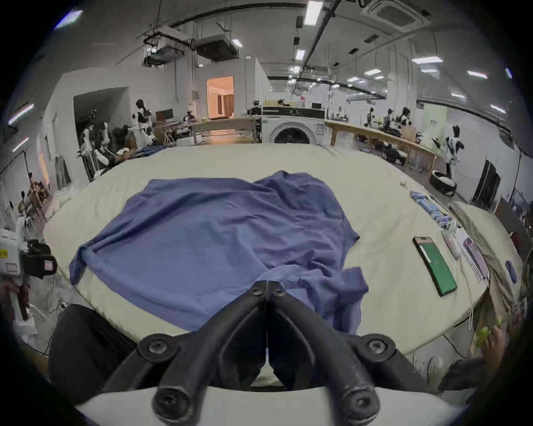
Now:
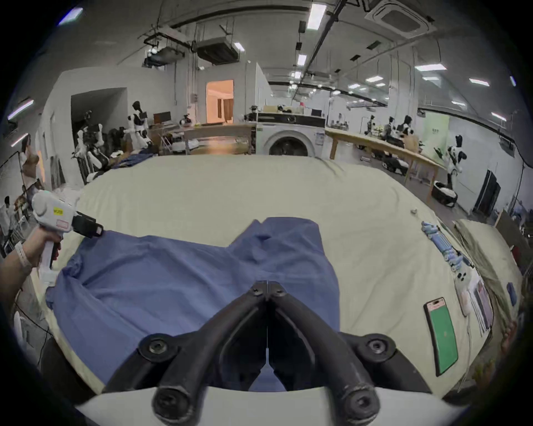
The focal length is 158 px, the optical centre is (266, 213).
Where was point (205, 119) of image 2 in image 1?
[207, 116]
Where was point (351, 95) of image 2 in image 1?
[350, 88]
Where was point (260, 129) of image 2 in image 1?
[266, 121]
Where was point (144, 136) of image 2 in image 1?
[148, 133]
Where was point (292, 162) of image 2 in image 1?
[297, 148]
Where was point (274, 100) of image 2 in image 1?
[274, 95]
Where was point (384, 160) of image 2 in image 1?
[383, 151]
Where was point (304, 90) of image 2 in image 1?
[303, 84]
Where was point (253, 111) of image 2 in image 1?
[256, 106]
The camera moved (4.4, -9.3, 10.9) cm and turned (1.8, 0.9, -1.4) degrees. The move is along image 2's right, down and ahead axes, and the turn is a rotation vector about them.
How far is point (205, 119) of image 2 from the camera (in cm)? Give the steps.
Same point in image 1: (207, 116)
Lens distortion: too large to triangulate
Depth by eye ≈ 541.8 cm
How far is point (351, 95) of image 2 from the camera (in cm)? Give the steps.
Same point in image 1: (350, 88)
Lens distortion: too large to triangulate
Depth by eye ≈ 545.0 cm
